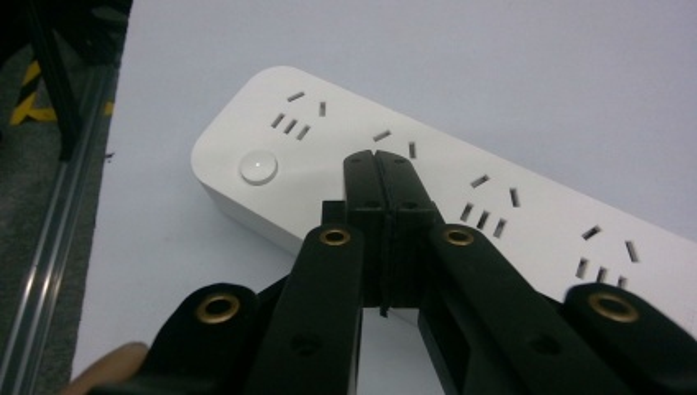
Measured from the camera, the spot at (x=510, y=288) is 0.062 m away.
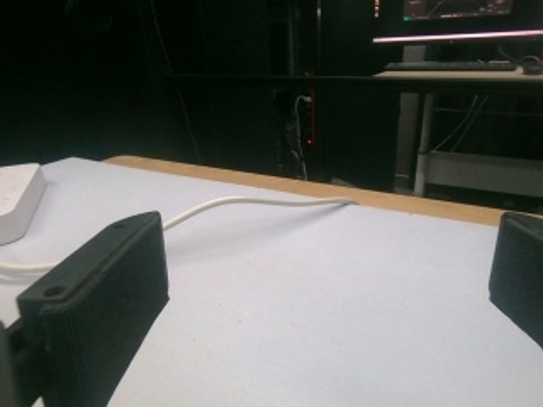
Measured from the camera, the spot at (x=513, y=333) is 0.227 m away.
